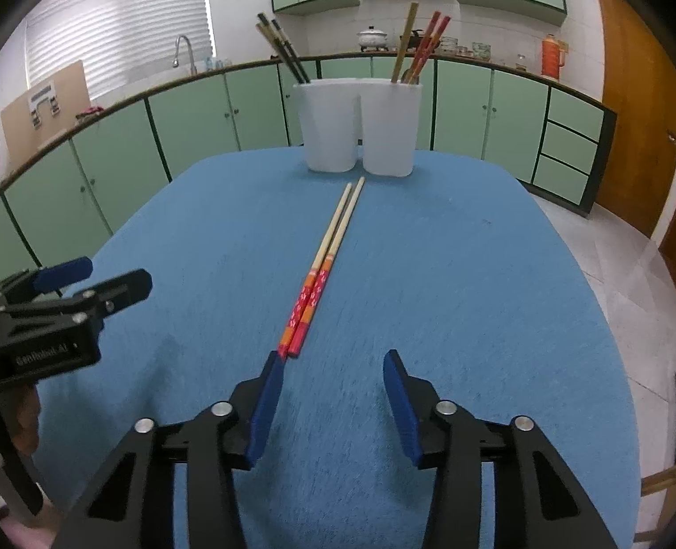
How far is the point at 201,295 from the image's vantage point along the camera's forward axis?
189 mm

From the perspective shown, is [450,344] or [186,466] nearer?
[186,466]

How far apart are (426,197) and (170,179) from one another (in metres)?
1.447

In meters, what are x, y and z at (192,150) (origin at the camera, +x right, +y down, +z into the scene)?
(-0.805, -0.701, 1.244)

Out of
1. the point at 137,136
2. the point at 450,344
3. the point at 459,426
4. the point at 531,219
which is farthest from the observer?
the point at 137,136

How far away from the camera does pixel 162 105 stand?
0.971m

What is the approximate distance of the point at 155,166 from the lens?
1.102m

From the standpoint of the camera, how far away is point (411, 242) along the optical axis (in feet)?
0.721

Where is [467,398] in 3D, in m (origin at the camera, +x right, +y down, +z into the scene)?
(0.069, 0.065, 0.121)

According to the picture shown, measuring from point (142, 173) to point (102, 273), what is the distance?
1226 millimetres

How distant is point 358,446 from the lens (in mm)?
109

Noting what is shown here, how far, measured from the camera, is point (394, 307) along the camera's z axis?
0.171 m

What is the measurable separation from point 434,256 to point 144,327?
0.765 ft

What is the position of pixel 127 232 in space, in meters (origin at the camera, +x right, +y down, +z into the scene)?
(-0.289, -0.062, 0.288)

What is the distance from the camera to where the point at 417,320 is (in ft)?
0.534

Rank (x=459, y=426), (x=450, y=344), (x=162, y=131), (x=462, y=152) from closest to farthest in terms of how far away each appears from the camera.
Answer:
(x=459, y=426) → (x=450, y=344) → (x=162, y=131) → (x=462, y=152)

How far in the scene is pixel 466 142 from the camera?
58.60 inches

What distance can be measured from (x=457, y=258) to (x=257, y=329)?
15.9 centimetres

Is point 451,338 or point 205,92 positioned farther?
point 205,92

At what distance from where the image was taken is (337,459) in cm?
10.5

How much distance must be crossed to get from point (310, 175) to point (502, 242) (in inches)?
9.47

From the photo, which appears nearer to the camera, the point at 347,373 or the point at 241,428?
the point at 241,428

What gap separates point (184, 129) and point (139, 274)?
1.475 meters
